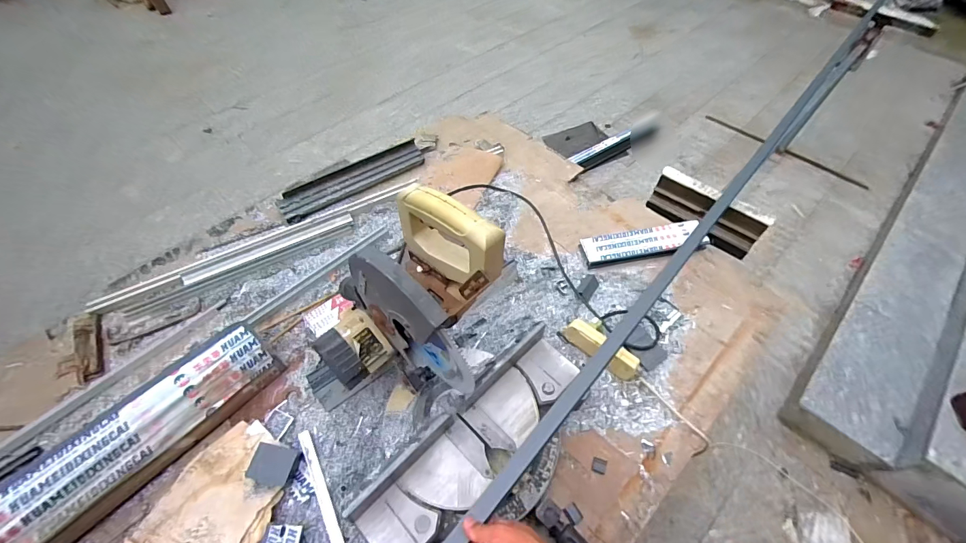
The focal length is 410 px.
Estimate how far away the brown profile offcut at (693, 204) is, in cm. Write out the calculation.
Opposite edges: (653, 187), (757, 240)
Actual span ≈ 32.5 cm
Apparent span = √((757 - 653)² + (240 - 187)²) = 117 px
Depth = focal length × actual span / apparent span = 410 × 32.5 / 117 = 113.9 cm
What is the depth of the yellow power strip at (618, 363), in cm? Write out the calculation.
Opposite edges: (568, 324), (637, 375)
Actual span ≈ 18.9 cm
Apparent span = √((637 - 568)² + (375 - 324)²) = 86 px
Depth = focal length × actual span / apparent span = 410 × 18.9 / 86 = 90.1 cm
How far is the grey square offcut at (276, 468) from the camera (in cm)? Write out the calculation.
Opposite edges: (282, 444), (263, 487)
Actual span ≈ 8.8 cm
Apparent span = √((282 - 263)² + (487 - 444)²) = 47 px
Depth = focal length × actual span / apparent span = 410 × 8.8 / 47 = 76.8 cm
